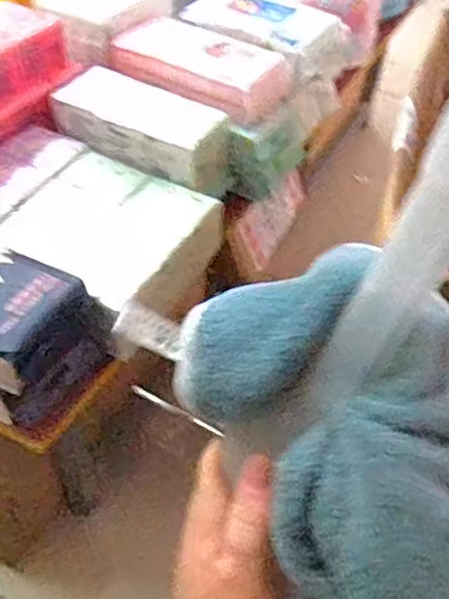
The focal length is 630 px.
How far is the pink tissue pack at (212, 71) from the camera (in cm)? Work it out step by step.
Endpoints: (113, 38), (287, 95)
Actual span ≈ 19.5 cm
Span in pixels = √((287 − 113)² + (95 − 38)²) = 183 px
Distance = focal length × actual span / span in pixels = 630 × 19.5 / 183 = 67.1 cm
